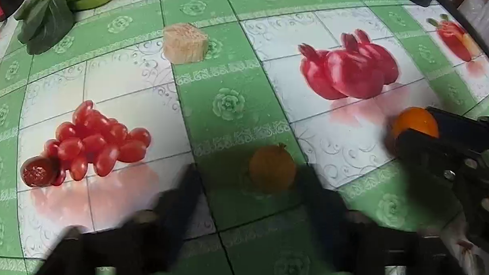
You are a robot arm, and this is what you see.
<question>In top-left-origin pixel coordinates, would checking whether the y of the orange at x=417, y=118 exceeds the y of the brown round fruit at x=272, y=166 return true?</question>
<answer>no</answer>
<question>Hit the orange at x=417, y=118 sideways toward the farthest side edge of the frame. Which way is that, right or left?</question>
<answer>left</answer>
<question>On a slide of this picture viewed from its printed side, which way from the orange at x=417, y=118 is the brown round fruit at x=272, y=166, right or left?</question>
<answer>left</answer>
